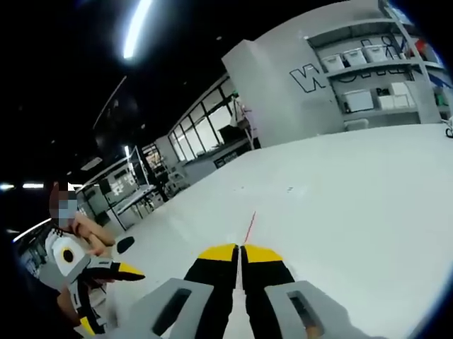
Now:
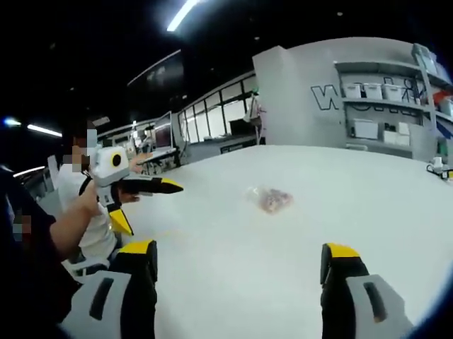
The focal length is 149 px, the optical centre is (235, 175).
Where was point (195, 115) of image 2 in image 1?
[184, 132]
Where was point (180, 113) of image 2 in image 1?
[170, 134]
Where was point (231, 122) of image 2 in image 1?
[220, 130]
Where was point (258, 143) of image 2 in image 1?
[252, 145]
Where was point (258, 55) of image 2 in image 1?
[227, 55]
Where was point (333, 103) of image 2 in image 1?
[317, 82]
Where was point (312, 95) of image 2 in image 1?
[293, 80]
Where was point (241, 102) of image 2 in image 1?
[225, 107]
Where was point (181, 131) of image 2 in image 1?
[175, 151]
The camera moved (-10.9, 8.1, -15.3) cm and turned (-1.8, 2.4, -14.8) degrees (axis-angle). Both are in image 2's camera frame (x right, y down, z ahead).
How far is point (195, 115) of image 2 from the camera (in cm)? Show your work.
Same point in image 1: (184, 132)
Lens distortion: too large to triangulate
Estimated depth: about 513.7 cm
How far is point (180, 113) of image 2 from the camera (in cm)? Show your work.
Same point in image 1: (170, 134)
Lens distortion: too large to triangulate
Estimated depth: about 527.7 cm
